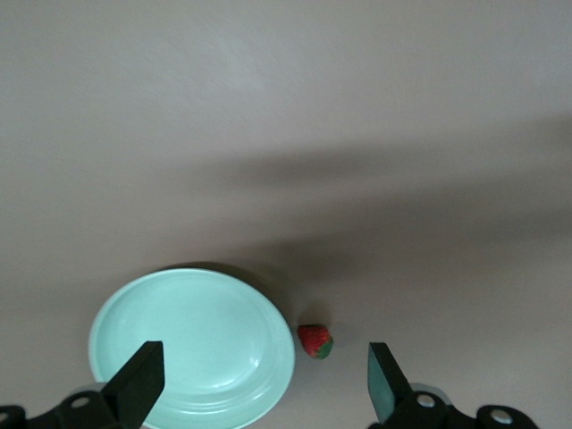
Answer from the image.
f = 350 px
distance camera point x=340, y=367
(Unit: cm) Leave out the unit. 38.9
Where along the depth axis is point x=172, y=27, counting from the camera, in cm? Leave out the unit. 28.4
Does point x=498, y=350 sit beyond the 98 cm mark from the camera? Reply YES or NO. NO
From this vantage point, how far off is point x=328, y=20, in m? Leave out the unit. 0.288
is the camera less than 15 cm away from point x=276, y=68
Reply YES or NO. NO
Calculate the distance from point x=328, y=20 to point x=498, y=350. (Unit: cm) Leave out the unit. 39.4
